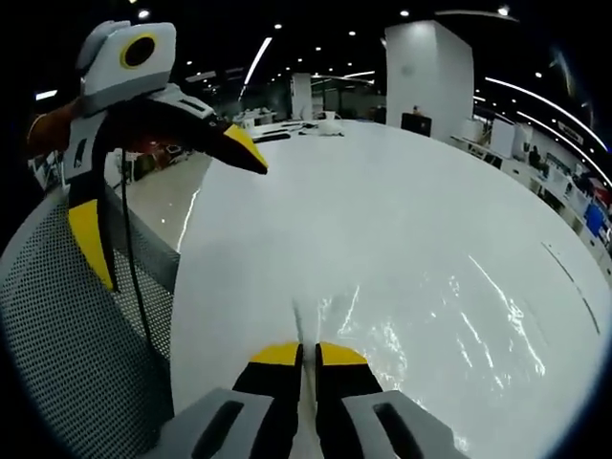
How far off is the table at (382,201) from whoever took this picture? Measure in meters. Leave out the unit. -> 0.283
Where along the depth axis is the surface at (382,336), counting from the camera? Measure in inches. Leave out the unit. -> 5.1
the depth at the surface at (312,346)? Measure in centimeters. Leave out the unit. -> 12.7
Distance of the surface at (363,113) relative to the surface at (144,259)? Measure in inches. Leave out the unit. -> 209.7
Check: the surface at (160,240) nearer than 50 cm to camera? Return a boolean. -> true
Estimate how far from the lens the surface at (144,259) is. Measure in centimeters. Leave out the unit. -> 16.7
